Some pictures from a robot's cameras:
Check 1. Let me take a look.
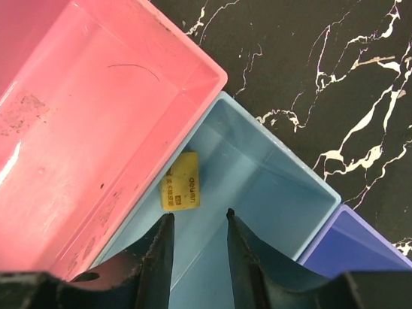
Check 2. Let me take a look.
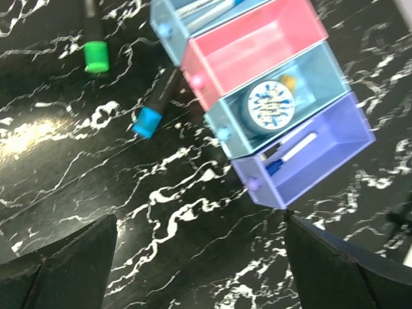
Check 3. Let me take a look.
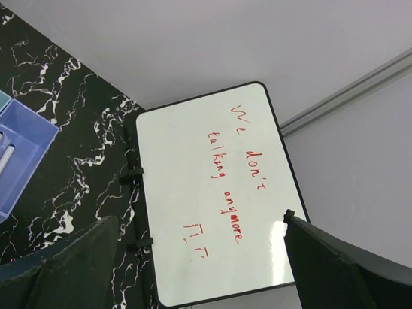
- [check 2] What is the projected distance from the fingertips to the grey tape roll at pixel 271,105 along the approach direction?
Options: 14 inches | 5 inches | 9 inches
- 9 inches
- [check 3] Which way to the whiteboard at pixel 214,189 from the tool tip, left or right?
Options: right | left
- right
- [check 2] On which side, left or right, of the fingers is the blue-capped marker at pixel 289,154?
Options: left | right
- right
